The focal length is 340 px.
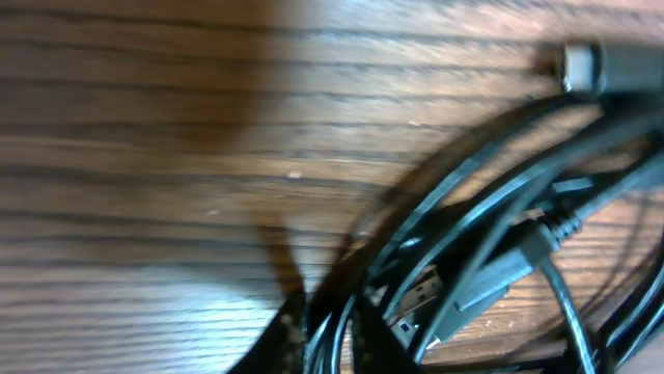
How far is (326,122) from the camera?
0.233 ft

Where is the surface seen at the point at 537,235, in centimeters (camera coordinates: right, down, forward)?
(5.9, 1.4, 9.6)

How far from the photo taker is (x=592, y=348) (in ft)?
0.510

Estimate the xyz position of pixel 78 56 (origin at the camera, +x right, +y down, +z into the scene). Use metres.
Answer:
(-0.041, -0.021, 0.054)

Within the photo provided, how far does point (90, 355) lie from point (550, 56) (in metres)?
0.136

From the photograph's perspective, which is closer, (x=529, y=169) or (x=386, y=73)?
(x=386, y=73)

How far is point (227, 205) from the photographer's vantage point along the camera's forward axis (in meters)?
0.075

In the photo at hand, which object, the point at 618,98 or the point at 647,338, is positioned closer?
the point at 618,98

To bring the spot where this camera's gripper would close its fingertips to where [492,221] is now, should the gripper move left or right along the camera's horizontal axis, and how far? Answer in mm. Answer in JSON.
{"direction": "right", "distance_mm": 45}

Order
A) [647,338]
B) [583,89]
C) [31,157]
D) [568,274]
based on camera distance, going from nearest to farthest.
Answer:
[31,157]
[583,89]
[568,274]
[647,338]

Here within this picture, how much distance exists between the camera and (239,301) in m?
0.091

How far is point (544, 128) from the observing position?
0.087 meters

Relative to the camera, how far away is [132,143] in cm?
6.3

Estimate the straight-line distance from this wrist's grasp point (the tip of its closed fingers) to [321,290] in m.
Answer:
0.005

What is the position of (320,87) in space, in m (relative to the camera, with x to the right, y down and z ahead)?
(-0.003, -0.020, 0.067)

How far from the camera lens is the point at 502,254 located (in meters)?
0.097

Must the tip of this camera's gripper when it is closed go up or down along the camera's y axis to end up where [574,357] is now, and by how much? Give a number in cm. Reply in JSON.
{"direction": "down", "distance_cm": 4.6}

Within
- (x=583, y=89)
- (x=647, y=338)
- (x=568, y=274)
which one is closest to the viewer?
(x=583, y=89)

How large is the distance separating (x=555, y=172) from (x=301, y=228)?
7.1 cm

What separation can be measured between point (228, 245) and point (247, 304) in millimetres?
22

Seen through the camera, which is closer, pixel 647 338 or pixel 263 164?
pixel 263 164

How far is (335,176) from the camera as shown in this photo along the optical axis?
0.257 feet

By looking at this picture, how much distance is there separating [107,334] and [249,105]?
0.232 feet

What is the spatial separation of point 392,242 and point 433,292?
0.023 metres

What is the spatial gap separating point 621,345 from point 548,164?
12.3 centimetres

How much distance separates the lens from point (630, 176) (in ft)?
0.335

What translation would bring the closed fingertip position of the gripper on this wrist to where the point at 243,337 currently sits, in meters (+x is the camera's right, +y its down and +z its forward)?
(-0.025, 0.010, 0.003)
